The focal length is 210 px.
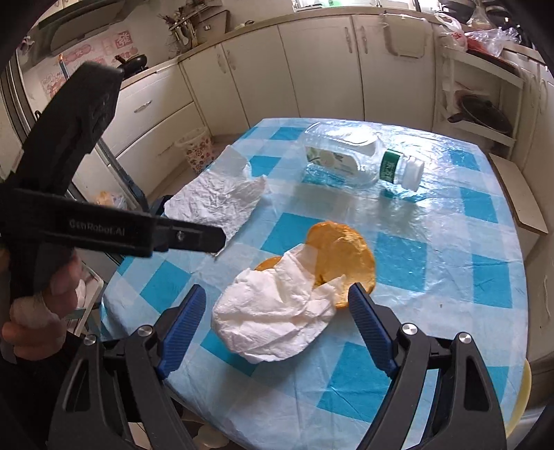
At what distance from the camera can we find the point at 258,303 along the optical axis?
0.135 metres

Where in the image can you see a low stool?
(518, 194)

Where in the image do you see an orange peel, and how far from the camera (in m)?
(341,254), 0.169 m

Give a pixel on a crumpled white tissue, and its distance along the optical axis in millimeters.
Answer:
[274, 318], 133 millimeters

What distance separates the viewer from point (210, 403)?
12.3 centimetres

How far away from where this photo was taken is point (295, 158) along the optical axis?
1.054 feet

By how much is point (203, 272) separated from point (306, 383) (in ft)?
0.491

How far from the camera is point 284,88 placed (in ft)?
3.223

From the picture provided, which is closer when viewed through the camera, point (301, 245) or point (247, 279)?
point (247, 279)

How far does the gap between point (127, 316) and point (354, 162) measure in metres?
0.320

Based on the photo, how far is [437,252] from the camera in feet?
0.543

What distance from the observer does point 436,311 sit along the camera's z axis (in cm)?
13.2

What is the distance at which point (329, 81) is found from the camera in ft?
2.787

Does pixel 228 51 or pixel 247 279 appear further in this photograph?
pixel 228 51

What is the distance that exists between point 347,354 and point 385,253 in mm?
100

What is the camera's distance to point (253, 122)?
1256 millimetres

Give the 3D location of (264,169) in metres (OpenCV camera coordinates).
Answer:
(-0.020, -0.097, 0.320)

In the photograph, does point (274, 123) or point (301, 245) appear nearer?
point (301, 245)

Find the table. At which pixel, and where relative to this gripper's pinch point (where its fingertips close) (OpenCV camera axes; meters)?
[433,284], offset (0.137, 0.010, 0.019)

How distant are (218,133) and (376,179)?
1480 mm

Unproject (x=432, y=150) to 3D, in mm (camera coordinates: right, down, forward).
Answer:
(258, -135, 265)
